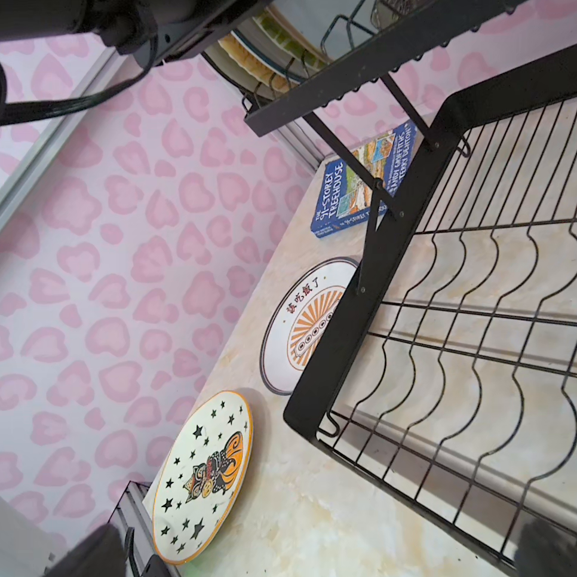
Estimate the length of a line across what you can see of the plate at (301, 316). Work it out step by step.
Actual size ≈ 19.8 cm
Edge pixels: (265, 385), (331, 258)
Apparent size = √((331 - 265)² + (385 - 258)²) = 143 px
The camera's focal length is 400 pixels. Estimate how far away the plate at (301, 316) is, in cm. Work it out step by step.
Distance from the camera = focal length · actual size / apparent size = 400 · 19.8 / 143 = 55.4 cm
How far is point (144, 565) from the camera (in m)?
0.58
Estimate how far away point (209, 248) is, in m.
0.81
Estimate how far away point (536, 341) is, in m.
0.32
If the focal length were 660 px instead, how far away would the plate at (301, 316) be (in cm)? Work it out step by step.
Distance from the camera = focal length · actual size / apparent size = 660 · 19.8 / 143 = 91.4 cm
